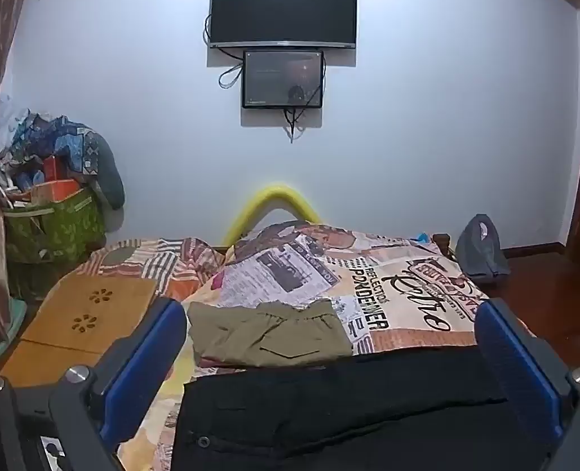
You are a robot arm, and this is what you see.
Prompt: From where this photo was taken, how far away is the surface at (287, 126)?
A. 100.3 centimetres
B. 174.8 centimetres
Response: B. 174.8 centimetres

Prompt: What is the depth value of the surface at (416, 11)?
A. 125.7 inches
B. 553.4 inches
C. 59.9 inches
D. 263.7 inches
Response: C. 59.9 inches

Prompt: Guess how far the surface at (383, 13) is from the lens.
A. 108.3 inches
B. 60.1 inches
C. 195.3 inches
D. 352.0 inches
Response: B. 60.1 inches

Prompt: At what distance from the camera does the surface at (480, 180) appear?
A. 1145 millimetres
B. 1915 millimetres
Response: B. 1915 millimetres

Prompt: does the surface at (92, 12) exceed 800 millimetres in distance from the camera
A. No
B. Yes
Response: B. Yes

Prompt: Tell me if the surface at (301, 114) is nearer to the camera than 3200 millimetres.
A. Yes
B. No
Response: A. Yes

